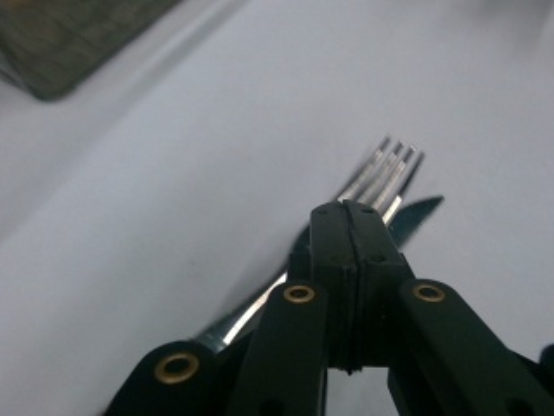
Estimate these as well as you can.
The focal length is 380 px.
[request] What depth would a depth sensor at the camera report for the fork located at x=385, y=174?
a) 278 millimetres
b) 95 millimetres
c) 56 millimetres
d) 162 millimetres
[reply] d)
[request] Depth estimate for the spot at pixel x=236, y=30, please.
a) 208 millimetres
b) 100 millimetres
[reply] a)
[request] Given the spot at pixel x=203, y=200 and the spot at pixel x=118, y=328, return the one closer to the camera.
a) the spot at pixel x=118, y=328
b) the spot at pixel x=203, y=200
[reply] a)
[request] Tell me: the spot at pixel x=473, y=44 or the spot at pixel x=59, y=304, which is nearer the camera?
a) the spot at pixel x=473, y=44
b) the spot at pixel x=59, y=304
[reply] b)
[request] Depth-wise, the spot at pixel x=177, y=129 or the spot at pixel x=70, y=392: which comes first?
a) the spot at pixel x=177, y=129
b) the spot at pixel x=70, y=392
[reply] b)
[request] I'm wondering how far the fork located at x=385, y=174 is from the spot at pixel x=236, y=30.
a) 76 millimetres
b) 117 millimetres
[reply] b)
